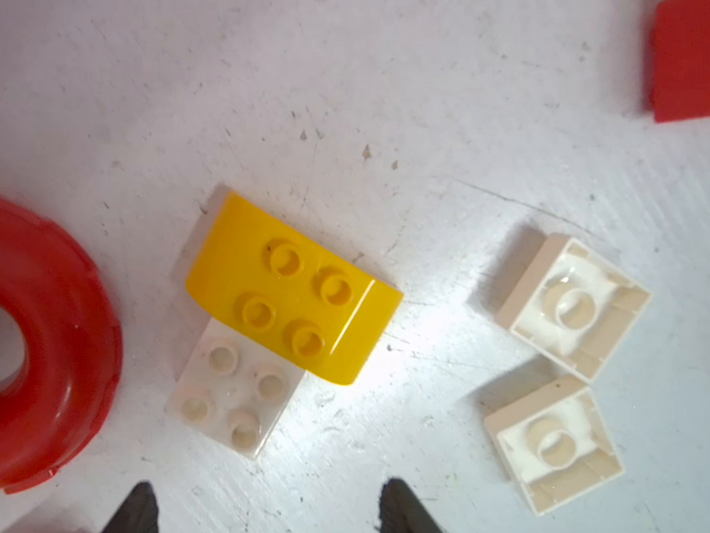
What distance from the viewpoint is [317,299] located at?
12.9 cm

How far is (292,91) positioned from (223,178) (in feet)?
0.104

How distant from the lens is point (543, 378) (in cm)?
16.5

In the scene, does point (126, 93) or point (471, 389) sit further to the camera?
point (471, 389)

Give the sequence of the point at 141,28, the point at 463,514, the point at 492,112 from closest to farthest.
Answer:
the point at 141,28, the point at 492,112, the point at 463,514

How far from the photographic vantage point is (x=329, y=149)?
5.40 inches

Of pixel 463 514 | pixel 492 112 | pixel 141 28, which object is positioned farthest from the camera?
pixel 463 514

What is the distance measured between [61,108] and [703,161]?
0.197m

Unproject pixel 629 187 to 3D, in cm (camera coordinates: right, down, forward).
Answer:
(8.2, -2.3, 15.9)

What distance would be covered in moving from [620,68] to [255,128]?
0.110 metres

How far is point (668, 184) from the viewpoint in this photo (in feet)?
0.529

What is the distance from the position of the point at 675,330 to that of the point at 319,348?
12.0 cm

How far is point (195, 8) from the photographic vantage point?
0.400 ft

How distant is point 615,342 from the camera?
0.152 m

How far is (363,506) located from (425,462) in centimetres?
2.6

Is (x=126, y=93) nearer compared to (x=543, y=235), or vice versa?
(x=126, y=93)

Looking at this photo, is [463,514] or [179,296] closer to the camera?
[179,296]

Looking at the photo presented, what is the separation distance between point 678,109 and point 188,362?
0.517ft

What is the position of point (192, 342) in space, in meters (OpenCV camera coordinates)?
(-0.054, 0.024, 0.139)

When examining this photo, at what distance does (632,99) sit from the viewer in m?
0.154

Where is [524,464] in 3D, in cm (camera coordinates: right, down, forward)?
(5.1, 5.9, 15.7)

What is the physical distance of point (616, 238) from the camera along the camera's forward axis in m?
0.161

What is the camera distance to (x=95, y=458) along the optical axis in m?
0.139
